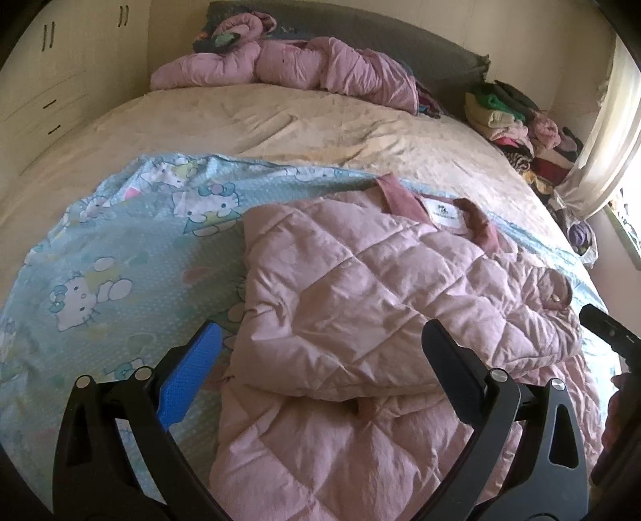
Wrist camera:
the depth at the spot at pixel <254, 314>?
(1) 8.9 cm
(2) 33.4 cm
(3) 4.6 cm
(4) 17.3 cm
(4) 17.3 cm
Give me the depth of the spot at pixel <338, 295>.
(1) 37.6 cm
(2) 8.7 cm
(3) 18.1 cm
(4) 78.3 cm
(3) 18.1 cm
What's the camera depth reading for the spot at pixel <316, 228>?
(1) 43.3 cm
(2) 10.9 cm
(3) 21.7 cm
(3) 21.7 cm
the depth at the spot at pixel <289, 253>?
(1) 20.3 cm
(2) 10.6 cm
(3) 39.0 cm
(1) 20.3 cm
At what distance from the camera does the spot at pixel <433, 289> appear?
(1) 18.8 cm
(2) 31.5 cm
(1) 18.8 cm
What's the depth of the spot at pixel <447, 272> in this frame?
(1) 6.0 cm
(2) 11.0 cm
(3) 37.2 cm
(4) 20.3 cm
(4) 20.3 cm
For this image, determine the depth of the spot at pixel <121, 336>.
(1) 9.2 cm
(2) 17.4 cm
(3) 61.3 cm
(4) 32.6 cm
(2) 17.4 cm
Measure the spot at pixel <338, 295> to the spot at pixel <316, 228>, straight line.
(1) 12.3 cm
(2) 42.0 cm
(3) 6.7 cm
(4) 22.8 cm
(3) 6.7 cm
